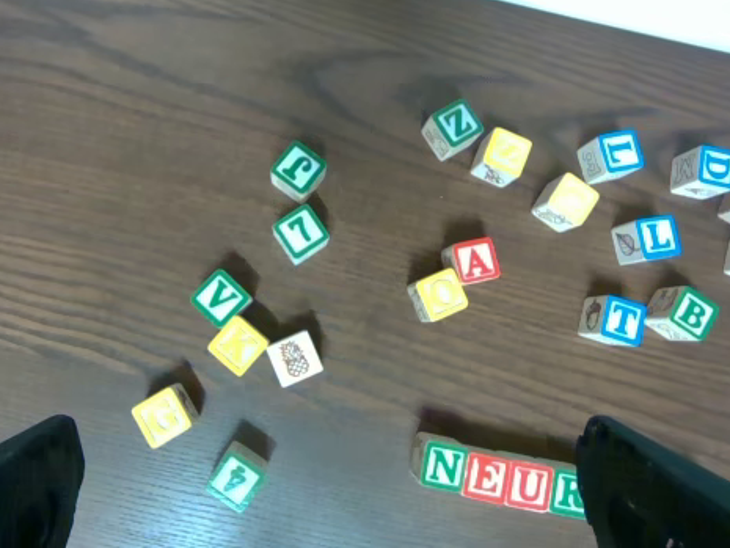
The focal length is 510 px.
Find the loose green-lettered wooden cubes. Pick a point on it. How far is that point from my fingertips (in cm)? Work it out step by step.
Where the fingertips would meet: pixel (318, 446), depth ≈ 9.5 cm
Loose green-lettered wooden cubes: pixel (300, 231), depth ≈ 35.6 cm
Ahead = object depth − fingertip depth = 35.6 − 9.5 = 26.1 cm
Right of the fingertips ≈ -1.5 cm
Down from the fingertips ≈ -5.8 cm
Total distance = √(ahead² + right² + down²) = √(26.1² + (-1.5)² + (-5.8)²) = 26.8 cm
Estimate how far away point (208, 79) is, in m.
0.398
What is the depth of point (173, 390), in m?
0.339
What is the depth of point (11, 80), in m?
0.388
